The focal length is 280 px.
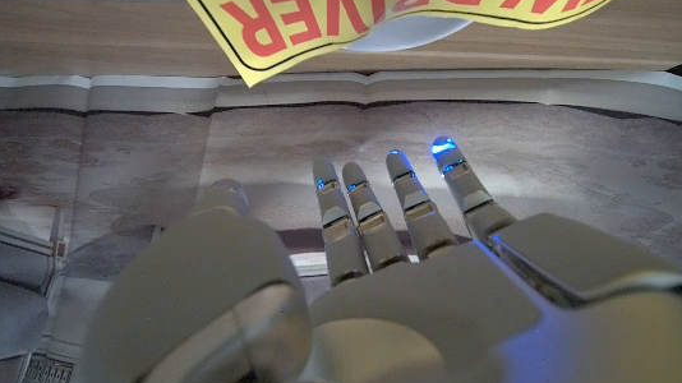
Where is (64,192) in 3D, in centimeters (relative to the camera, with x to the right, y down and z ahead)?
(-44.2, 0.1, 46.2)

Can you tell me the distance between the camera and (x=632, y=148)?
0.373 metres

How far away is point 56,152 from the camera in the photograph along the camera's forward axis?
46.3 centimetres

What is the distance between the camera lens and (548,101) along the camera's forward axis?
1.187 feet

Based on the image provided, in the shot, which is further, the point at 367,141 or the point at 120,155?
the point at 120,155

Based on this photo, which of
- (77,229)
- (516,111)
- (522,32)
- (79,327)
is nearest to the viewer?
(522,32)

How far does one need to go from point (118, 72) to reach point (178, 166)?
0.168 m

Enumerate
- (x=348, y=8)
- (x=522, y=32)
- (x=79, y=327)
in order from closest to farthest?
1. (x=348, y=8)
2. (x=522, y=32)
3. (x=79, y=327)

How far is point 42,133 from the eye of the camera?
0.464 metres

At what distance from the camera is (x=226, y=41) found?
0.163m

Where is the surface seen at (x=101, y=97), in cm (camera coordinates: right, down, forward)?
(-38.7, -14.0, 46.7)

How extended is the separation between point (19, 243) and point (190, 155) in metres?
0.297

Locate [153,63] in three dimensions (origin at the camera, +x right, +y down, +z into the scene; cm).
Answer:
(-26.6, -16.8, 41.0)

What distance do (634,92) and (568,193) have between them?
15.3 cm

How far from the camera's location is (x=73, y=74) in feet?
1.528

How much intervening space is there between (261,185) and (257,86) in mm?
145

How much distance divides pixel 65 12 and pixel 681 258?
78.9 cm

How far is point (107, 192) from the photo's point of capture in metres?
0.455

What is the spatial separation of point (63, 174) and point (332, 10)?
539 millimetres

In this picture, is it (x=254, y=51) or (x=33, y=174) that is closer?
(x=254, y=51)

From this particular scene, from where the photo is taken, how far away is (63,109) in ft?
1.540

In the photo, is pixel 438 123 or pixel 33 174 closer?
pixel 438 123

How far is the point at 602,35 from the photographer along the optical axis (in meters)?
0.295
